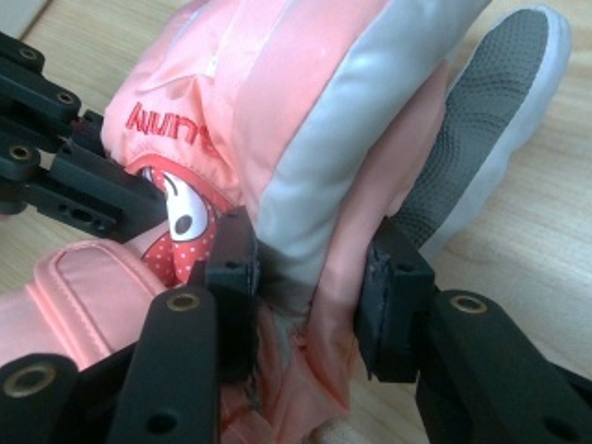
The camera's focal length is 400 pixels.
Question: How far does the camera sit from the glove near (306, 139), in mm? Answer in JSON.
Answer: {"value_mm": 68}

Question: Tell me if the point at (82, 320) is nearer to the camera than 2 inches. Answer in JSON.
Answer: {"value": false}

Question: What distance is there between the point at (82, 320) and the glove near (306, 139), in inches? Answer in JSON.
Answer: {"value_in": 2.2}

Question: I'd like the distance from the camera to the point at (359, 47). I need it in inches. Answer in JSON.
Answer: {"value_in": 2.4}

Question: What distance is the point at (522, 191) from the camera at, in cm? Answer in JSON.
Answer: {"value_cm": 14.5}

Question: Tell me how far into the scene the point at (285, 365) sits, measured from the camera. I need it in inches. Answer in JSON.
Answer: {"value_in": 3.5}

